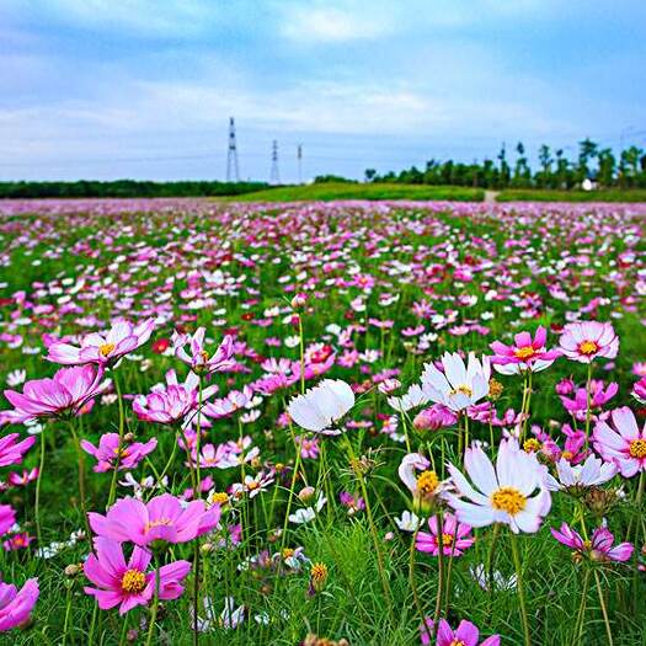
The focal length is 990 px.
Depth reading at the magenta flower at x=155, y=521 in cm? Roughly is fine. Digits only.
67

Of the white cosmos flower at x=501, y=489 and point x=513, y=359, is the latter farther from the camera? True or false?
True

Can you tell how far point x=58, y=412 is from the camera in cm? Roughly is fine. Digits only.
77

So how far away from us is point x=326, y=395 in this picture in cm? Roughly is fine. Digits only.
75

What depth would a depth sensor at the camera report for point x=70, y=406 in cm? Roughly is fine. Digits only.
77

The magenta flower at x=155, y=521 from point x=70, y=406, distance in cm? Roughly is fine. Digits only.
14

